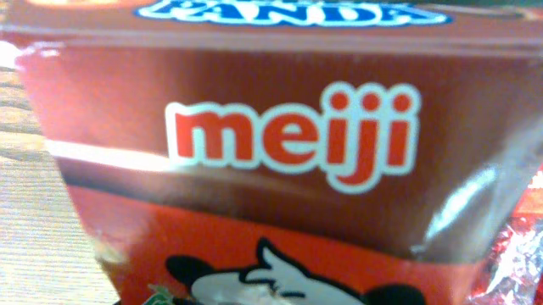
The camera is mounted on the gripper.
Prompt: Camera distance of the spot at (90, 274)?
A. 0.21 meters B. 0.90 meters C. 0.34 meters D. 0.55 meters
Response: A.

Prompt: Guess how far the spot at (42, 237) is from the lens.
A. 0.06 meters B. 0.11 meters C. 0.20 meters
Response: C.

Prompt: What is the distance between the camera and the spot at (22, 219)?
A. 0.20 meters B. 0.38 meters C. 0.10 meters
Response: A.

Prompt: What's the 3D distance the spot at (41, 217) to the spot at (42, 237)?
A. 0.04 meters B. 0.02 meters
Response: B.

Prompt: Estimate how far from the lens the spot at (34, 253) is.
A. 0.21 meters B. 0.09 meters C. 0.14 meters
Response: A.

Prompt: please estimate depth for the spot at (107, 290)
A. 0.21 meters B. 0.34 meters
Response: A.

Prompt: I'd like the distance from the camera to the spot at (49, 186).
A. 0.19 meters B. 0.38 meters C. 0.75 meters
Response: A.

